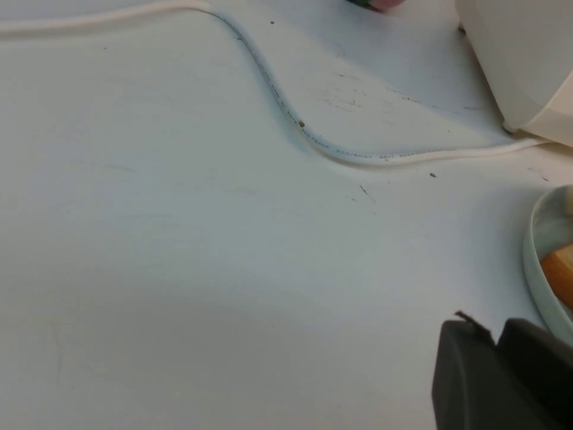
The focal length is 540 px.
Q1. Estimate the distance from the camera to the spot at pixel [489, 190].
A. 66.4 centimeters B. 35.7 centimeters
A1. B

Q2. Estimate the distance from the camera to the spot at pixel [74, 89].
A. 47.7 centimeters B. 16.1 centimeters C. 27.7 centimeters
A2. C

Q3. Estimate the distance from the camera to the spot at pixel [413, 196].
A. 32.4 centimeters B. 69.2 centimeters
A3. A

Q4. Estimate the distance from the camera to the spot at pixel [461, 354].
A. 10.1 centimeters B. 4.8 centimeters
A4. A

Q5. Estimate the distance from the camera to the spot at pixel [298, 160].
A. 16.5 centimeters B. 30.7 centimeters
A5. B

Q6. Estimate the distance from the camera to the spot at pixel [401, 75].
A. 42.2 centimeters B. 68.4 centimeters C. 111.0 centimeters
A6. A

